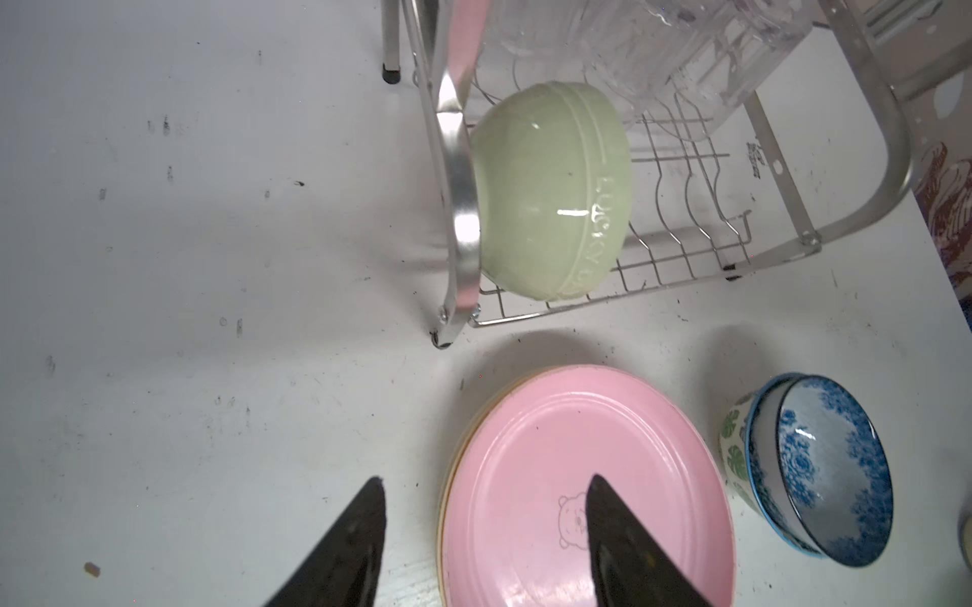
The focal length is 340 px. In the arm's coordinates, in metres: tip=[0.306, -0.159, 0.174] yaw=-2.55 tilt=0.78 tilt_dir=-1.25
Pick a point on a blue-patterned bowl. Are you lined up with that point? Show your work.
Blue-patterned bowl: pixel (831, 473)
Spot straight below the gripper: (422, 437)
Error right in the image ~ 0.330 m
Error up in the image ~ -0.033 m
Image right, in the arm's axes = (cos(yaw), sin(yaw)) = (cos(-2.55), sin(-2.55)) = (-0.830, -0.558)
Image up, in the arm's axes = (-sin(yaw), cos(yaw)) = (0.558, -0.830)
Move = error right * image right + error up * image up = 0.330 * (-0.830, -0.558) + (-0.033) * (0.558, -0.830) = (-0.292, -0.157) m
Goal = tip + move = (0.306, -0.159) + (-0.292, -0.157) = (0.014, -0.316) m
Distance to move = sqrt((-0.292)**2 + (-0.157)**2) = 0.332 m
Lined up (within 0.02 m)? 0.332 >= 0.02, so no
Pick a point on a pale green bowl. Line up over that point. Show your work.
Pale green bowl: pixel (547, 193)
Spot straight below the gripper: (422, 437)
Error right in the image ~ 0.037 m
Error up in the image ~ 0.107 m
Image right, in the arm's axes = (cos(yaw), sin(yaw)) = (cos(-2.55), sin(-2.55)) = (-0.830, -0.558)
Image up, in the arm's axes = (-sin(yaw), cos(yaw)) = (0.558, -0.830)
Move = error right * image right + error up * image up = 0.037 * (-0.830, -0.558) + 0.107 * (0.558, -0.830) = (0.029, -0.109) m
Goal = tip + move = (0.306, -0.159) + (0.029, -0.109) = (0.335, -0.268) m
Distance to move = sqrt(0.029**2 + (-0.109)**2) = 0.113 m
Lined up already (within 0.02 m)? 0.113 >= 0.02, so no
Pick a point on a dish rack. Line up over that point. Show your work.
Dish rack: pixel (462, 210)
Spot straight below the gripper: (422, 437)
Error right in the image ~ -0.003 m
Error up in the image ~ 0.090 m
Image right, in the arm's axes = (cos(yaw), sin(yaw)) = (cos(-2.55), sin(-2.55)) = (-0.830, -0.558)
Image up, in the arm's axes = (-sin(yaw), cos(yaw)) = (0.558, -0.830)
Move = error right * image right + error up * image up = -0.003 * (-0.830, -0.558) + 0.090 * (0.558, -0.830) = (0.053, -0.073) m
Goal = tip + move = (0.306, -0.159) + (0.053, -0.073) = (0.359, -0.232) m
Distance to move = sqrt(0.053**2 + (-0.073)**2) = 0.090 m
Lined up already (within 0.02 m)? 0.090 >= 0.02, so no
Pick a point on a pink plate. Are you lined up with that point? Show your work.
Pink plate: pixel (578, 446)
Spot straight below the gripper: (422, 437)
Error right in the image ~ 0.112 m
Error up in the image ~ -0.008 m
Image right, in the arm's axes = (cos(yaw), sin(yaw)) = (cos(-2.55), sin(-2.55)) = (-0.830, -0.558)
Image up, in the arm's axes = (-sin(yaw), cos(yaw)) = (0.558, -0.830)
Move = error right * image right + error up * image up = 0.112 * (-0.830, -0.558) + (-0.008) * (0.558, -0.830) = (-0.097, -0.056) m
Goal = tip + move = (0.306, -0.159) + (-0.097, -0.056) = (0.209, -0.215) m
Distance to move = sqrt((-0.097)**2 + (-0.056)**2) = 0.112 m
Lined up (within 0.02 m)? 0.112 >= 0.02, so no
